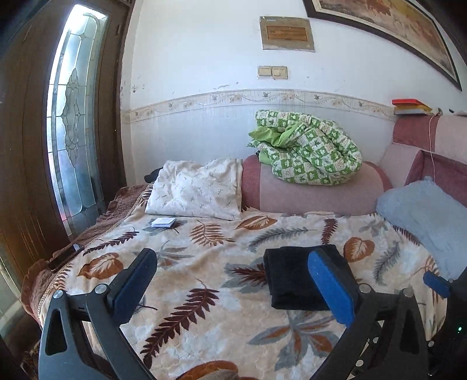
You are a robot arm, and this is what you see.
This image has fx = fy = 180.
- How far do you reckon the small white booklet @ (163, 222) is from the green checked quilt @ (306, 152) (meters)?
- 0.605 m
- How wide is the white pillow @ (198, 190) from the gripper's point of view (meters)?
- 0.388 m
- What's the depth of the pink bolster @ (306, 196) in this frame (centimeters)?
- 70.7 cm
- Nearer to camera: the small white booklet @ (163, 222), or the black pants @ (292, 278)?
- the black pants
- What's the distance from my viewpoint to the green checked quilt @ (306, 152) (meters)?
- 0.657 m
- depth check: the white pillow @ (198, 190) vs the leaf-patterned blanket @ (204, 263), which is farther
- the white pillow
